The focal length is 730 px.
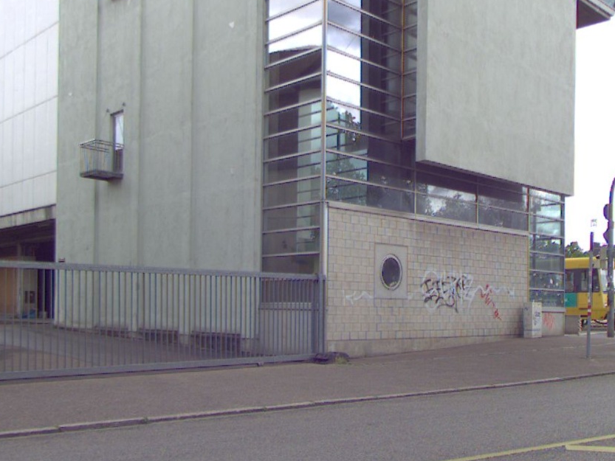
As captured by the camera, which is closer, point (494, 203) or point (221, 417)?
point (221, 417)

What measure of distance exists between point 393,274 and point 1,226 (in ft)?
87.8

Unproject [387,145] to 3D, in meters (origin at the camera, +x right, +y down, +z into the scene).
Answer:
(2.27, -2.25, 20.55)

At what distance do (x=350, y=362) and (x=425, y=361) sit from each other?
165cm

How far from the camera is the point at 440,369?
14.1 meters

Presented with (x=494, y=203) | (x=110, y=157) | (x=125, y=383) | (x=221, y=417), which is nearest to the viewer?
(x=221, y=417)

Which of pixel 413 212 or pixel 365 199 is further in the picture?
pixel 413 212

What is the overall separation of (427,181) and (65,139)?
46.9 ft

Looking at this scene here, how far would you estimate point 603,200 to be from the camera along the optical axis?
85.8ft

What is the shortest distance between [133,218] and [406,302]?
31.0 feet

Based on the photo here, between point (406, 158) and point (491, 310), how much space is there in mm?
5748

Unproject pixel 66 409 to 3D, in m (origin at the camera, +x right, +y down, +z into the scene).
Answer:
(-3.16, 2.26, 9.44)

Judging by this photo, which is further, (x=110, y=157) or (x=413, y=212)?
(x=110, y=157)

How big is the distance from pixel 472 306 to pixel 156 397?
44.2 feet

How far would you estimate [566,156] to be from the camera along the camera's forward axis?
23998 millimetres

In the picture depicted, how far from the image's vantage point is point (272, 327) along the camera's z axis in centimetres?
1856

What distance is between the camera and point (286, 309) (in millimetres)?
18172

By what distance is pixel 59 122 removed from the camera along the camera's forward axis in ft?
91.9

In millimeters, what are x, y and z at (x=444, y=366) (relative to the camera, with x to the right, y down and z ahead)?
(2836, 2682, 14708)

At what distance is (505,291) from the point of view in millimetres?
23141

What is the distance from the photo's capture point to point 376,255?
62.3 ft

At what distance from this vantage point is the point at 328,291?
57.9ft

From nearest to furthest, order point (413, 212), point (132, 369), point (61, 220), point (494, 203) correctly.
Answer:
point (132, 369) < point (413, 212) < point (494, 203) < point (61, 220)
